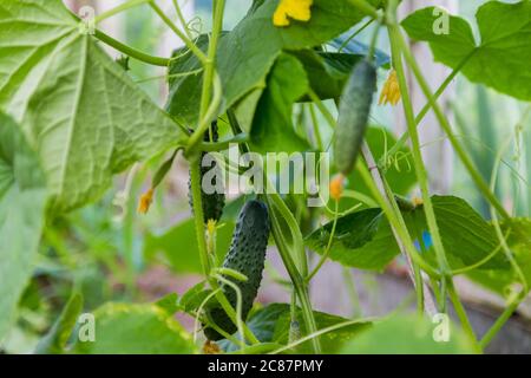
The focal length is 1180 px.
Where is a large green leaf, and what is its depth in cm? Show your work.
Position in the image: (280, 327)
Edge pixels: (223, 340), (367, 327)
Apparent size = sqrt((367 - 223)^2 + (340 - 327)^2) = 145 px
Real size: about 12.2 cm
Depth = focal length * real size / apparent size = 1180 * 12.2 / 145 = 99.3 cm
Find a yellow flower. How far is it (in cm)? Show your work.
Position in the image: (391, 90)
Edge pixels: (388, 103), (393, 70)
Apparent size = sqrt((393 - 388)^2 + (103 - 70)^2) = 33 px
Real size: about 2.5 cm
Depth = focal length * real size / apparent size = 1180 * 2.5 / 33 = 89.4 cm
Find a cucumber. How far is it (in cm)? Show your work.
Position in the image: (243, 264)
Edge pixels: (221, 338), (261, 202)
Apparent size = sqrt((261 - 221)^2 + (338 - 202)^2) = 142 px
Real size: about 10.7 cm
Depth = focal length * real size / apparent size = 1180 * 10.7 / 142 = 88.9 cm
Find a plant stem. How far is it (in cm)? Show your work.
Position in the image: (415, 139)
Edge pixels: (389, 2), (444, 274)
Apparent size = sqrt((444 - 389)^2 + (274 - 2)^2) = 278 px
Real size: about 19.4 cm
Depth = focal length * real size / apparent size = 1180 * 19.4 / 278 = 82.3 cm
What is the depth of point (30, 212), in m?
0.71
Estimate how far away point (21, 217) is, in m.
0.72
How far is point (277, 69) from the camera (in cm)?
79.5
